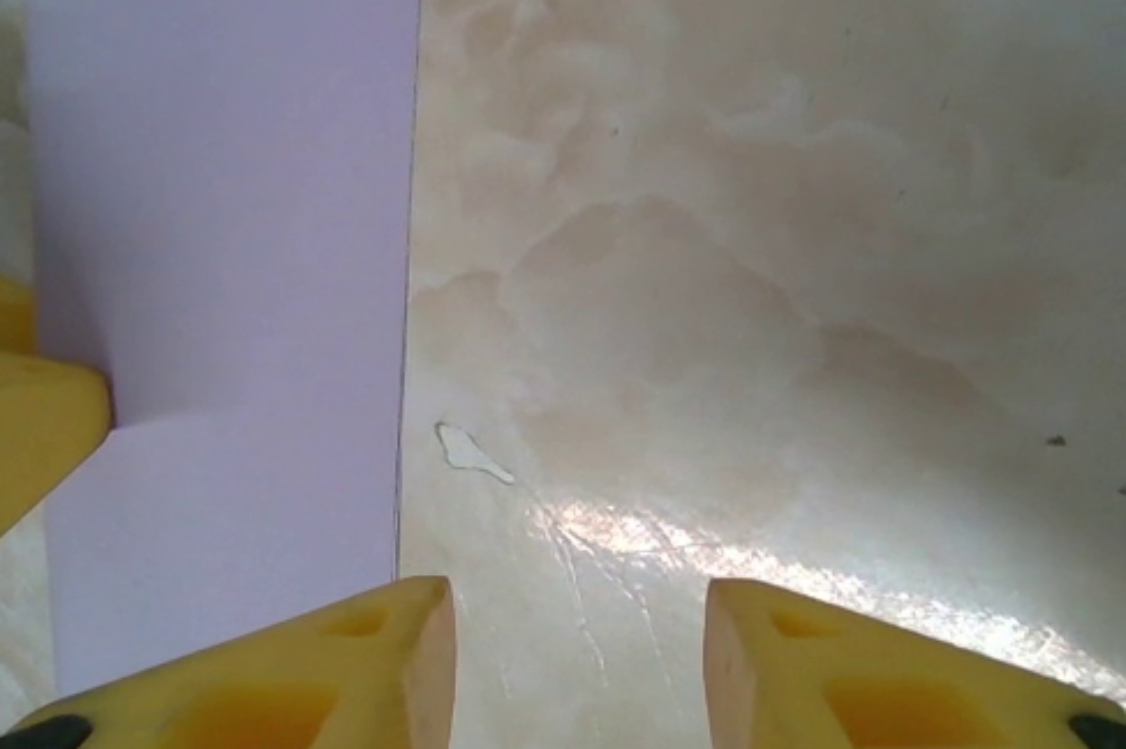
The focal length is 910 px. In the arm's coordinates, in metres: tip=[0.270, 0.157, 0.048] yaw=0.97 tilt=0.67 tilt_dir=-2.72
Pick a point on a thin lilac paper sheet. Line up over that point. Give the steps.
Thin lilac paper sheet: at (223, 40)
Spot straight below the gripper: (736, 508)
Gap right in the image ~ -0.098 m
Gap up in the image ~ 0.070 m
Image right, in the arm's axes = (cos(yaw), sin(yaw)) = (cos(0.97), sin(0.97)) = (0.565, 0.825)
Image up, in the arm's axes = (-sin(yaw), cos(yaw)) = (-0.825, 0.565)
Move = gap right * image right + gap up * image up = -0.098 * (0.565, 0.825) + 0.070 * (-0.825, 0.565) = (-0.113, -0.041) m
Goal = tip + move = (0.270, 0.157) + (-0.113, -0.041) = (0.157, 0.116) m
Length of the move = sqrt((-0.113)**2 + (-0.041)**2) = 0.120 m
Already lined up (within 0.02 m)? 0.120 >= 0.02, so no
